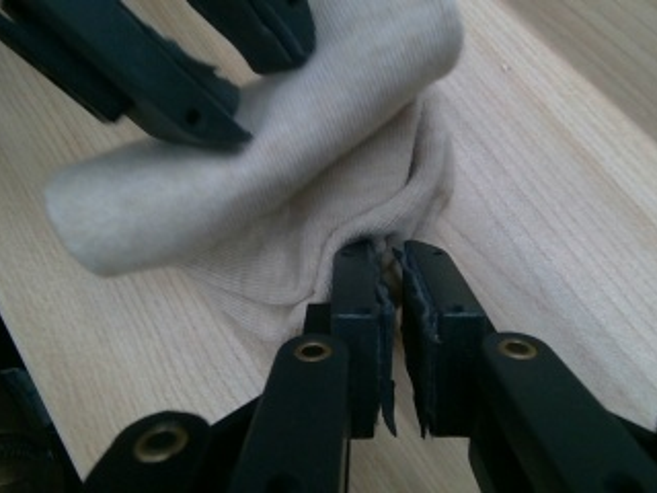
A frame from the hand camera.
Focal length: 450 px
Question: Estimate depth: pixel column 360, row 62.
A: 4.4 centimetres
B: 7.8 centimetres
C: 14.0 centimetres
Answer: B

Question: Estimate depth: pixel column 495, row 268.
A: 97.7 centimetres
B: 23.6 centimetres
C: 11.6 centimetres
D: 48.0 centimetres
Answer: C

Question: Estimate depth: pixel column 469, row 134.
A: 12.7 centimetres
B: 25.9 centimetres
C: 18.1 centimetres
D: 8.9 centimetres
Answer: A

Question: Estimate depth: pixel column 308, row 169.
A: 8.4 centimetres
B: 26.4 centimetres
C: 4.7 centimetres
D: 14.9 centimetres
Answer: A

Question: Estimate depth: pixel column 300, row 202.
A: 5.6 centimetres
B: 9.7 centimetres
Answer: B

